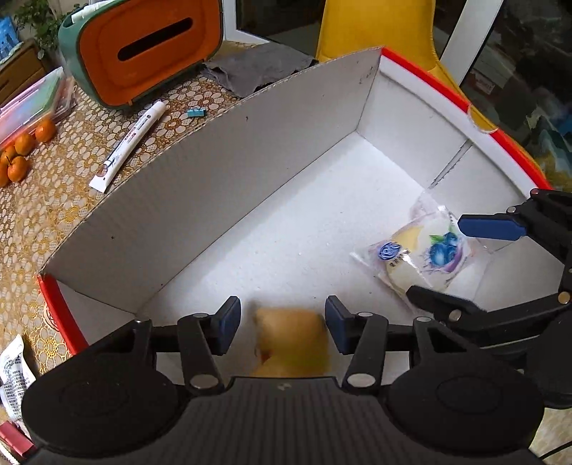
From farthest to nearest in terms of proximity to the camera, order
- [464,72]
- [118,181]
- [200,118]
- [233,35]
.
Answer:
[233,35] → [464,72] → [200,118] → [118,181]

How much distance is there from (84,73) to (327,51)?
0.34 m

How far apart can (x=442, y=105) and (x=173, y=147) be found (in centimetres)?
19.4

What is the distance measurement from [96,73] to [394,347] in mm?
330

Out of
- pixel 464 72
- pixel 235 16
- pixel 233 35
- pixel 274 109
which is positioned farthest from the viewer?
pixel 233 35

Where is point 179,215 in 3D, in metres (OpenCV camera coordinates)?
(-0.060, -0.014, 0.146)

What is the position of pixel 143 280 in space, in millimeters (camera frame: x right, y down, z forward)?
(-92, 27, 158)

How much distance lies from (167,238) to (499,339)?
0.18 meters

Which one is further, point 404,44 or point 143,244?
point 404,44

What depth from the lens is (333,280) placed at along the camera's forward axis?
0.20 meters

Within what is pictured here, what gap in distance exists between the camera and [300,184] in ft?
0.76

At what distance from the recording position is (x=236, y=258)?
202mm

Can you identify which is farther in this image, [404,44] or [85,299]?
[404,44]

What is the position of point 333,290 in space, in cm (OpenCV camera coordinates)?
(3.8, 3.8, 19.7)

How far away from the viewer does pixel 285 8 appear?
1167mm

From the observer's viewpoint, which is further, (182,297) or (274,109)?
(182,297)

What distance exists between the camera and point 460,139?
0.17 meters

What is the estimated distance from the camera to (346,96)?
0.637 feet

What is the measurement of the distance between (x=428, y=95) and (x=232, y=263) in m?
0.20

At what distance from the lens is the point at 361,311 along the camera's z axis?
0.19 metres

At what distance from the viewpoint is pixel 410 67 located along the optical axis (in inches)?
6.43

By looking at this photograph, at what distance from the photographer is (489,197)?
7.18 inches

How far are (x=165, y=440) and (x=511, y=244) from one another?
0.946 ft
